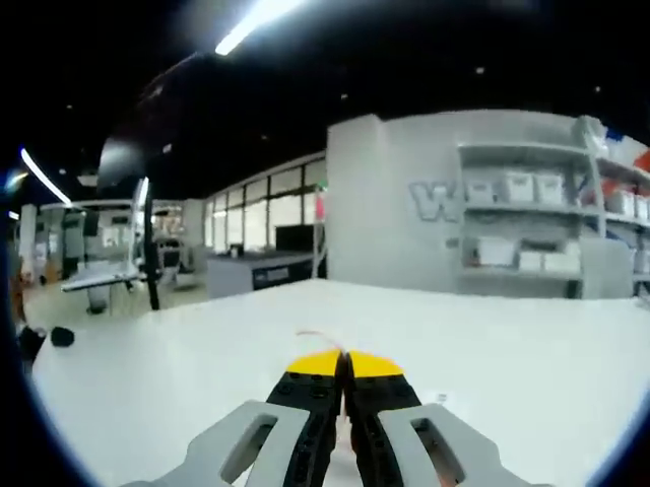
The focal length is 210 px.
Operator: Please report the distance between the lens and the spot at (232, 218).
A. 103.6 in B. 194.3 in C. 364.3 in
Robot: B. 194.3 in
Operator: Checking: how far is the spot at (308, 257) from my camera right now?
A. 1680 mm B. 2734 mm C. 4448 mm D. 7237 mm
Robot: B. 2734 mm
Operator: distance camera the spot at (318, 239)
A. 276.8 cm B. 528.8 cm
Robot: A. 276.8 cm
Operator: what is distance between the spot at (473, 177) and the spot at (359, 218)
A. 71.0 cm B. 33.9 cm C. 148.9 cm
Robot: C. 148.9 cm
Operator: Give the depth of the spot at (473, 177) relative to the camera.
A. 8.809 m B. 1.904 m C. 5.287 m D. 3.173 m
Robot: B. 1.904 m
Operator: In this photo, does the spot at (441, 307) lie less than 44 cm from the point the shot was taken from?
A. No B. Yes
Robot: A. No
